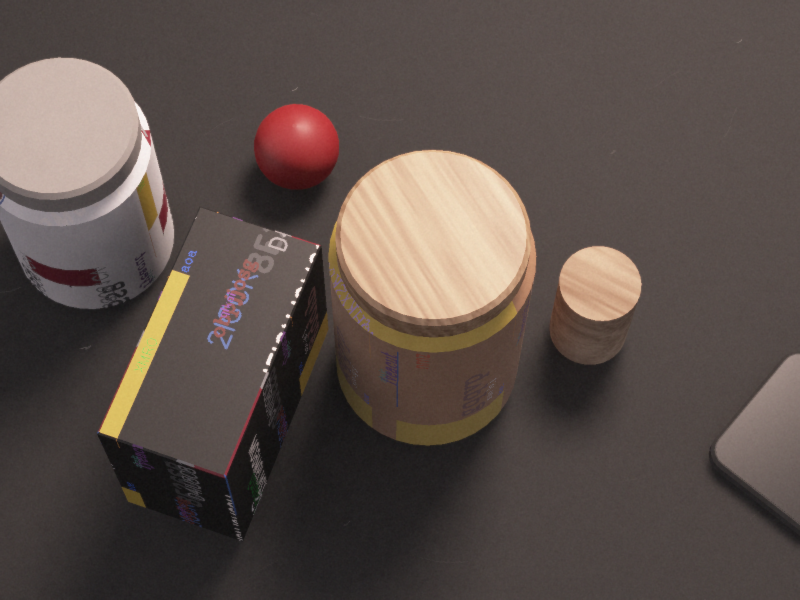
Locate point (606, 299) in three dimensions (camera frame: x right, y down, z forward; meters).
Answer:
(0.089, 0.000, 0.740)

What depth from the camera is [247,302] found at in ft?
2.28

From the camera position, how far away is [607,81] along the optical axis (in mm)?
843

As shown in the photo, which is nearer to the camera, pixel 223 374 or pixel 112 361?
pixel 223 374

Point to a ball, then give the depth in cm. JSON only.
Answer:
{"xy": [296, 147], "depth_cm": 78.4}

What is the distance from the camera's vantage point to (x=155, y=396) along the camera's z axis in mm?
679

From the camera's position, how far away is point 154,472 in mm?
695

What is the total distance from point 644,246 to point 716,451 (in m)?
0.11

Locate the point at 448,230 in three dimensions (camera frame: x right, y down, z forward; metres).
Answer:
(0.019, -0.027, 0.660)

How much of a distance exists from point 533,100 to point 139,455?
280mm

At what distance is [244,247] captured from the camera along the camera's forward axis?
705 millimetres

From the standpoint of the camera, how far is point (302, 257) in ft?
2.31

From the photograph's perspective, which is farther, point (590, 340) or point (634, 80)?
point (634, 80)

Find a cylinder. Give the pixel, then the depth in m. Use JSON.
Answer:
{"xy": [594, 304], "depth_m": 0.739}

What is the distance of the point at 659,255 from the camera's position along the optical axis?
0.80 meters

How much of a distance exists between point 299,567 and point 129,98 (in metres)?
0.21

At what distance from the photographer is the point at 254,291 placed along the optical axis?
2.288 ft

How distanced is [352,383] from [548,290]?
115 mm

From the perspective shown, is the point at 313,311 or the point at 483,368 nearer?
the point at 483,368
